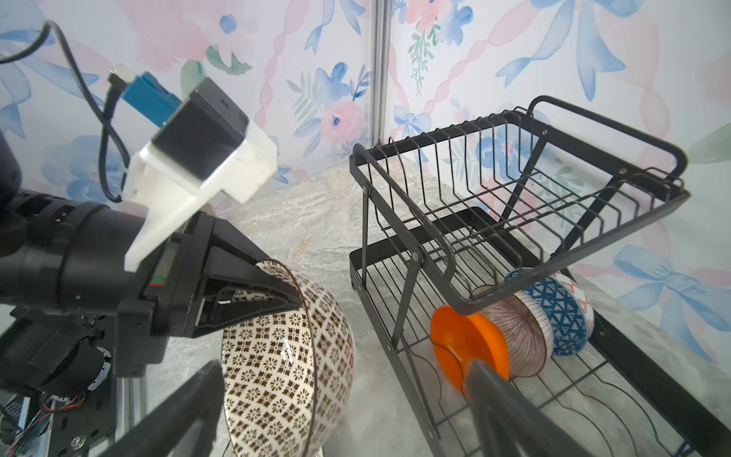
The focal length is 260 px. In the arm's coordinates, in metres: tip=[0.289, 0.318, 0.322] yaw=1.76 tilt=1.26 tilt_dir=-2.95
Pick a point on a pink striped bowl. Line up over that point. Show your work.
Pink striped bowl: at (522, 328)
Spot straight below the gripper: below the picture
Gap right in the picture ≈ 0.236 m
Gap up in the picture ≈ 0.124 m
Picture right, in the arm's axes = (cos(yaw), sin(yaw)) = (cos(1.76), sin(1.76)) = (-0.188, 0.982)
Picture up, in the arm's axes = (-sin(yaw), cos(yaw)) = (-0.982, -0.188)
Move = gap right × picture right + gap up × picture up = 0.236 × (-0.188, 0.982) + 0.124 × (-0.982, -0.188) = (-0.166, 0.208) m
Goal = tip + move = (0.289, 0.318) + (-0.166, 0.208) = (0.123, 0.526) m
Length of the move = √((-0.166)² + 0.208²) = 0.266 m
Lined up before moving (within 0.02 m)? 0.266 ≥ 0.02, so no
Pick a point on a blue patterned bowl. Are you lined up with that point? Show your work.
Blue patterned bowl: at (565, 312)
Spot straight below the gripper: below the picture
Gap right in the picture ≈ 0.274 m
Gap up in the picture ≈ 0.125 m
Picture right, in the arm's axes = (cos(yaw), sin(yaw)) = (cos(1.76), sin(1.76)) = (-0.188, 0.982)
Picture up, in the arm's axes = (-sin(yaw), cos(yaw)) = (-0.982, -0.188)
Move = gap right × picture right + gap up × picture up = 0.274 × (-0.188, 0.982) + 0.125 × (-0.982, -0.188) = (-0.174, 0.246) m
Goal = tip + move = (0.289, 0.318) + (-0.174, 0.246) = (0.115, 0.564) m
Length of the move = √((-0.174)² + 0.246²) = 0.301 m
Lined up (within 0.02 m)? 0.301 ≥ 0.02, so no
